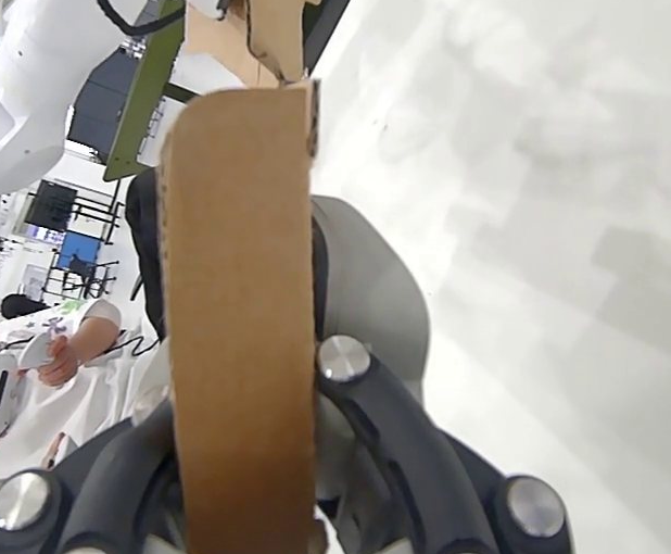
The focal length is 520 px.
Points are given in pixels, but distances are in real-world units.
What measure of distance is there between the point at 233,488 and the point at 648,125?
225 millimetres

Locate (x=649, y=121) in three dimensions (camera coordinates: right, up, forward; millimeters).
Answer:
(134, 67, 217)

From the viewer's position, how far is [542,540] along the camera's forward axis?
0.230 ft

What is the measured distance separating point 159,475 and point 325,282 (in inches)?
1.85

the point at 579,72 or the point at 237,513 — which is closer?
the point at 237,513

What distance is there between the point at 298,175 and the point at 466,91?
0.956 ft

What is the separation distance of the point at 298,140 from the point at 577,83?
23.4 centimetres

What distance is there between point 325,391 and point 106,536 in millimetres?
37

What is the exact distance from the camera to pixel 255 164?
7.1 cm

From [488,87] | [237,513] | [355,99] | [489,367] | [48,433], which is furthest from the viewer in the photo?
[48,433]

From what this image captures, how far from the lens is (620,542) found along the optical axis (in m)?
0.198

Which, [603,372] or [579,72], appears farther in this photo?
[579,72]

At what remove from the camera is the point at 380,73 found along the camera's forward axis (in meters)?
0.435

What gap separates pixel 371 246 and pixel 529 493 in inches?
2.10

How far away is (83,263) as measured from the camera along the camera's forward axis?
494.1 centimetres

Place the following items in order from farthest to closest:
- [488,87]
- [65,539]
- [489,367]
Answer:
[488,87]
[489,367]
[65,539]

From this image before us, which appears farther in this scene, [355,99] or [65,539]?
[355,99]

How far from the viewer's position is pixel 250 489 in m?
0.081

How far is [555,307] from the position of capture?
0.804ft

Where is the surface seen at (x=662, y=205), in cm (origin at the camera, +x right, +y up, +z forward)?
(13.1, 2.9, 20.7)

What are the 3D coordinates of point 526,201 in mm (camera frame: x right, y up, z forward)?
(99, 41, 272)

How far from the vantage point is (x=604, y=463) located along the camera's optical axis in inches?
8.29

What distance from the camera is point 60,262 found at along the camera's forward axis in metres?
4.926
